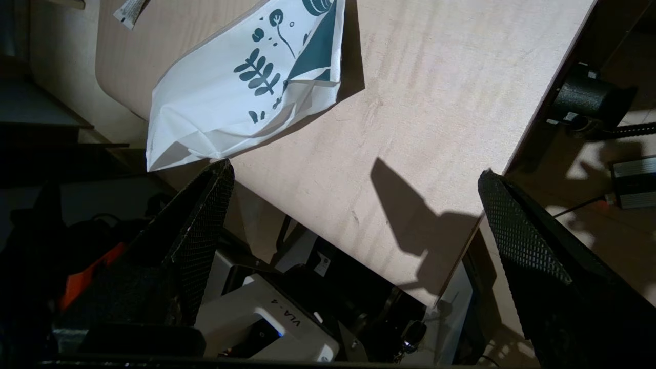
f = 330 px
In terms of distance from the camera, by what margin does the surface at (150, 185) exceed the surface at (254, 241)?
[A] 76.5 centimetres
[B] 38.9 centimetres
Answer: [B] 38.9 centimetres
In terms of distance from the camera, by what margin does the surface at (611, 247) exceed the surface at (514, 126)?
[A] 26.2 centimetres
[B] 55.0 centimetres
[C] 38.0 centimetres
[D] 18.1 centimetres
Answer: [B] 55.0 centimetres
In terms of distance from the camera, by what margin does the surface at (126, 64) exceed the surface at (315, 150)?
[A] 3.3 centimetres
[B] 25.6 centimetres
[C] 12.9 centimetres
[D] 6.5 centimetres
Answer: [C] 12.9 centimetres
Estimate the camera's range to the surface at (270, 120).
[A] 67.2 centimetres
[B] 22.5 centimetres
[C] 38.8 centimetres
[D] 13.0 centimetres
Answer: [B] 22.5 centimetres
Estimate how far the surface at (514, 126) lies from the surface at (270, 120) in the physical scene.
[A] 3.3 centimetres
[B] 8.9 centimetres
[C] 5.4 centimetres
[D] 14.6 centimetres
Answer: [D] 14.6 centimetres
